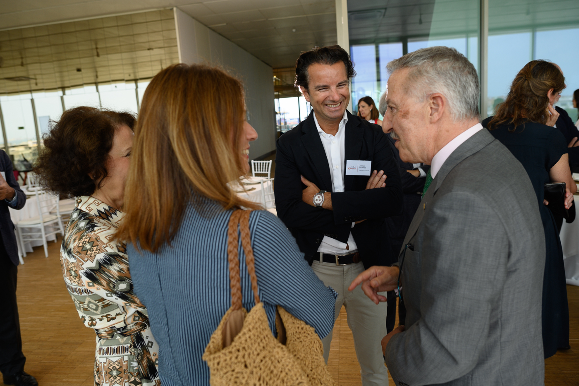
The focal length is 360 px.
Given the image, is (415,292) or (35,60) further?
(35,60)

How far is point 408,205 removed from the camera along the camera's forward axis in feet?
9.14

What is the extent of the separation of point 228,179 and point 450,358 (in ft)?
2.17

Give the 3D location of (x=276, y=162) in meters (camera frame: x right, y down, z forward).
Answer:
(-0.07, -0.16, 1.92)

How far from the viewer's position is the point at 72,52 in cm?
880

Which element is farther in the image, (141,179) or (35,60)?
(35,60)

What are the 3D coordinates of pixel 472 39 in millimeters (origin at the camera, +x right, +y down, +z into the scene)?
(2787, -2331, 5461)

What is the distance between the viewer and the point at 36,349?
3.11m

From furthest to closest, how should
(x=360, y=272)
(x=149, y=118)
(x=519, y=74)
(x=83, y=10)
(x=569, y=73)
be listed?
(x=83, y=10), (x=569, y=73), (x=519, y=74), (x=360, y=272), (x=149, y=118)

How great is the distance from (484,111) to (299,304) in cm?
587

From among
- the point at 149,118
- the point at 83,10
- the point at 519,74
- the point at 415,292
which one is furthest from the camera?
the point at 83,10

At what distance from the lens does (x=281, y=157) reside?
192 cm

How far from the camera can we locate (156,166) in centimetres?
79

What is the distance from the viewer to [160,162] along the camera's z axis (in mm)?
793

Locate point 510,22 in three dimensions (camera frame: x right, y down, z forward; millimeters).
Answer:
(3266, -2513, 5301)

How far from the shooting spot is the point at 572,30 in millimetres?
5137

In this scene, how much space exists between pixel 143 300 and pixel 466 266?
82 centimetres

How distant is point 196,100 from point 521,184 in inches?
31.2

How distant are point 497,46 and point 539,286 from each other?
5.63 m

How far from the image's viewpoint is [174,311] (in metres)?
0.83

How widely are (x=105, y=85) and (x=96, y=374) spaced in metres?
9.34

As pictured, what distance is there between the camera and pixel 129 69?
349 inches

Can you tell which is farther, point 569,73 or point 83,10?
point 83,10
